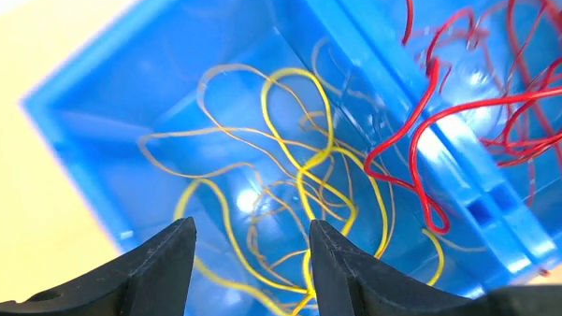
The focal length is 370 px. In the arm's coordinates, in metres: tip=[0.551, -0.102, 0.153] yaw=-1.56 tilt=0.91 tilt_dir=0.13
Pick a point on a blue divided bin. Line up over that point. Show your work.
Blue divided bin: at (264, 12)
Where the gripper would land: (283, 209)
Gap right in the picture ≈ -0.009 m
Gap up in the picture ≈ 0.133 m
Picture right, in the arm's axes = (cos(yaw), sin(yaw)) = (cos(-1.56), sin(-1.56)) = (0.011, -1.000)
Picture up, in the arm's axes = (-sin(yaw), cos(yaw)) = (1.000, 0.011)
Move = gap right · picture right + gap up · picture up = -0.009 · (0.011, -1.000) + 0.133 · (1.000, 0.011) = (0.133, 0.010) m
Goal = tip + move = (0.551, -0.102) + (0.133, 0.010) = (0.684, -0.092) m
Distance to move = √(0.133² + 0.010²) = 0.133 m
Lined up before moving (within 0.02 m)? 0.133 ≥ 0.02, so no
